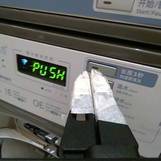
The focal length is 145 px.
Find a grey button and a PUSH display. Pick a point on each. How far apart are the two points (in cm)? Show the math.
Grey button: at (102, 68), depth ≈ 14.9 cm
PUSH display: at (42, 72), depth ≈ 17.7 cm
Offset in the image plane ≈ 6.9 cm
Depth offset = 17.7 - 14.9 = 2.8 cm
Straight-line distance = sqrt(offset in the image plane^2 + depth offset^2) = sqrt(6.9^2 + 2.8^2) = 7.4 cm
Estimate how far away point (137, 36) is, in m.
0.125
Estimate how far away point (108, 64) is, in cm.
14.5
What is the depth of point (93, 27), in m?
0.137
